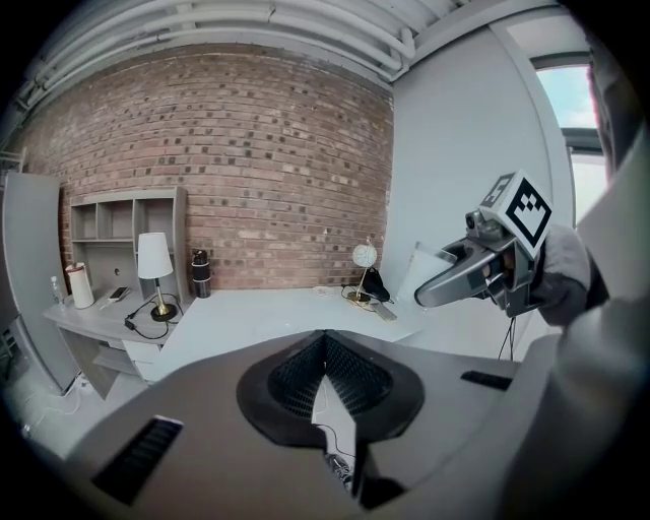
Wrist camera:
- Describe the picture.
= A wide fisheye view of a room with a brick wall, pale desks, a white-shaded lamp, and a gripper with a black-and-white marker cube on the right.
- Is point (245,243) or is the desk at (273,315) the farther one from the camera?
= point (245,243)
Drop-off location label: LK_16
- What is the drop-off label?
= It is LK_16.
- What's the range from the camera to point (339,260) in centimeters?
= 109.5
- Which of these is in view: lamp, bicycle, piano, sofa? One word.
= Lamp
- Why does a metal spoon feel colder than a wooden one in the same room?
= Metal conducts heat away from your hand faster than wood does.
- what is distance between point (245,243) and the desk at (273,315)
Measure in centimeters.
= 44.4
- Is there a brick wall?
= Yes, there is.
